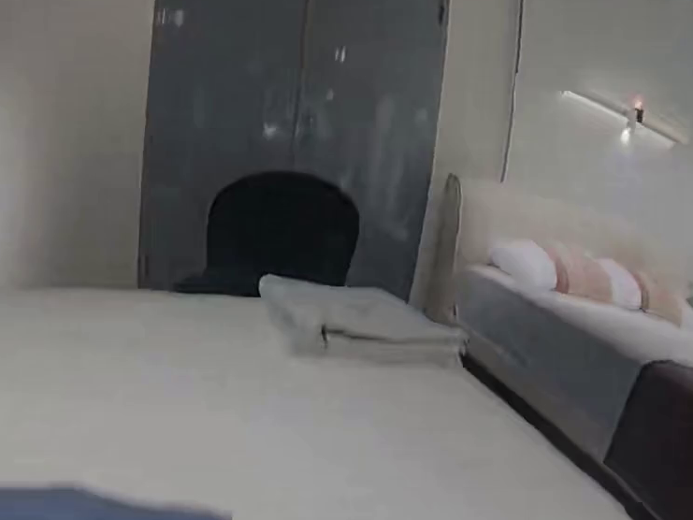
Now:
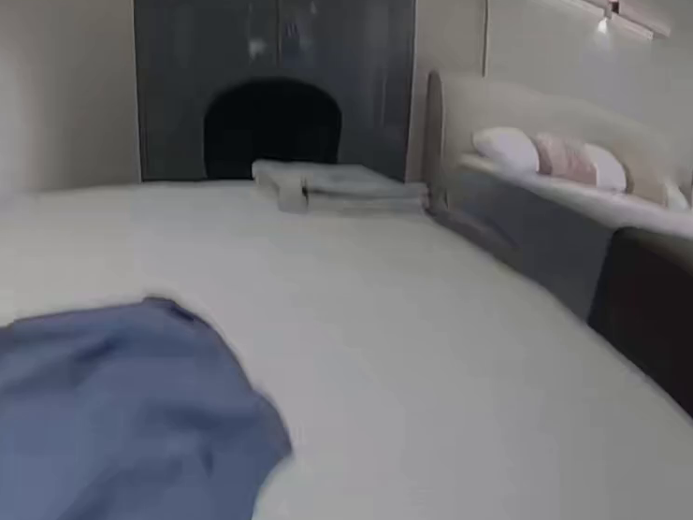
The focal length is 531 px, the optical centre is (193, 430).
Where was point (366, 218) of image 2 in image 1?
[393, 368]
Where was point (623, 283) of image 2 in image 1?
[646, 425]
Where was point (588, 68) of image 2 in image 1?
[607, 177]
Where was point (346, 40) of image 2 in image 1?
[365, 135]
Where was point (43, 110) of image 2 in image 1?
[43, 180]
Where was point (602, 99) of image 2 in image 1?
[619, 210]
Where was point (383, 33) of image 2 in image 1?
[404, 130]
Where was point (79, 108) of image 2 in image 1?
[80, 182]
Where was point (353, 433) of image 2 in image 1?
out of view
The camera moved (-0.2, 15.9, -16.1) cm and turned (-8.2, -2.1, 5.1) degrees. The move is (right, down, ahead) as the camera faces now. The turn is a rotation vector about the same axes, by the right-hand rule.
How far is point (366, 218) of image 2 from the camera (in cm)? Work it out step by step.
Same point in image 1: (393, 368)
Lens distortion: too large to triangulate
Estimated depth ≈ 88.6 cm
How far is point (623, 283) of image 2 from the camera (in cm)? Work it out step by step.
Same point in image 1: (646, 425)
Lens distortion: too large to triangulate
Estimated depth ≈ 125.0 cm
